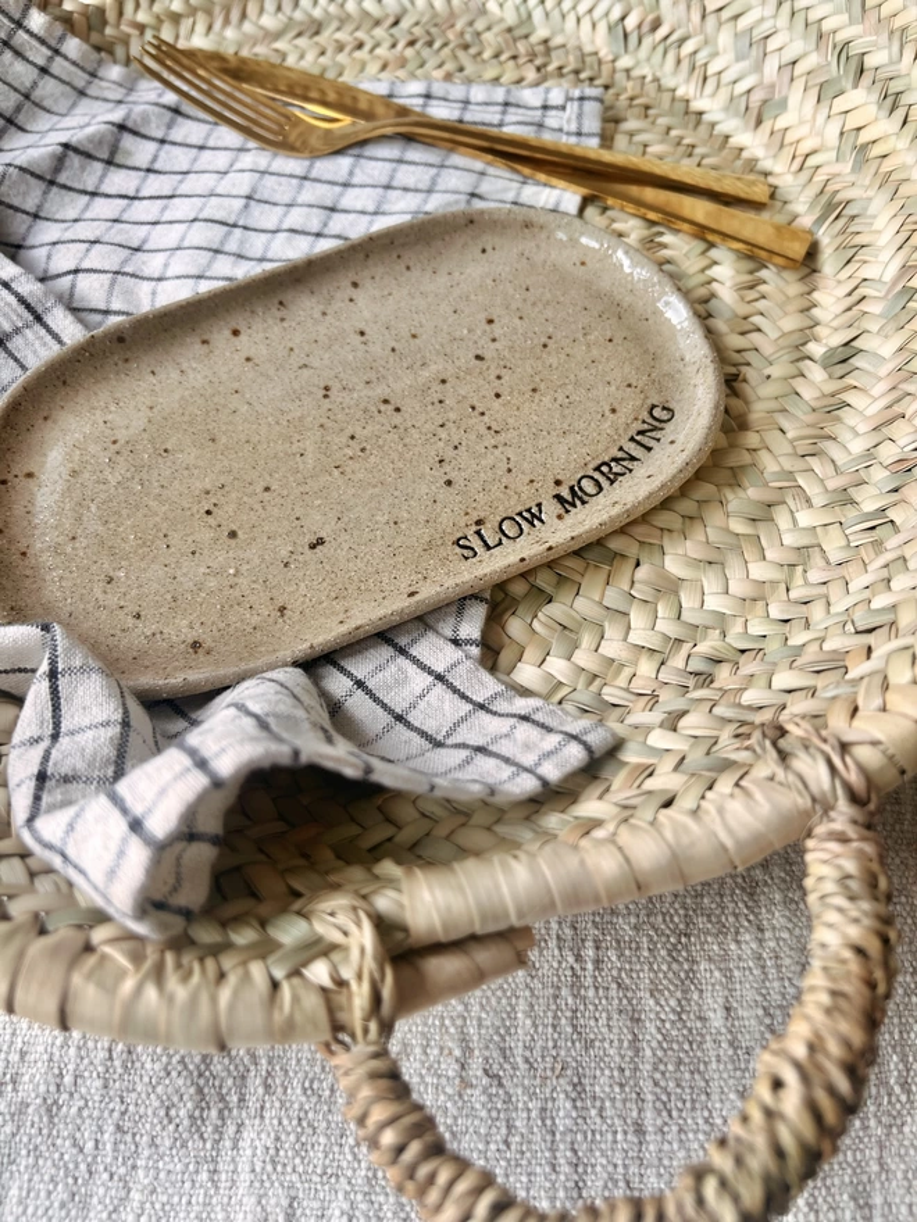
**distance from camera to the gold fork at x=327, y=134?
1: 12.0 centimetres
2: 82.5 centimetres
3: 22.8 centimetres
4: 43.4 centimetres**
4: 43.4 centimetres

**distance from camera to the fork tines?
1: 288.8 centimetres
2: 43.4 centimetres
3: 153.5 centimetres
4: 81.6 centimetres**
2: 43.4 centimetres

**distance from camera to the point at x=766, y=956?
1: 100.9 centimetres
2: 62.4 centimetres
3: 38.6 centimetres
4: 163.2 centimetres**
3: 38.6 centimetres

**distance from camera to the point at x=659, y=588?
1: 73.1 centimetres
2: 36.7 centimetres
3: 51.8 centimetres**
2: 36.7 centimetres

**distance from camera to the point at x=567, y=282?
1: 78.1 centimetres
2: 10.8 centimetres
3: 20.9 centimetres
4: 40.4 centimetres**
4: 40.4 centimetres

**distance from camera to the point at x=441, y=888?
1: 30.0 centimetres
2: 20.5 centimetres**
1: 30.0 centimetres

**If you measured straight from the point at x=567, y=282 to the point at x=441, y=888 with a ruler, what would you get?
1: 18.7 centimetres
2: 10.2 centimetres
3: 5.6 centimetres**
1: 18.7 centimetres

**what is distance between the gold fork at x=327, y=134 and the fork tines at x=216, y=95
1: 6.7 centimetres
2: 3.6 centimetres
3: 1.9 centimetres**
2: 3.6 centimetres

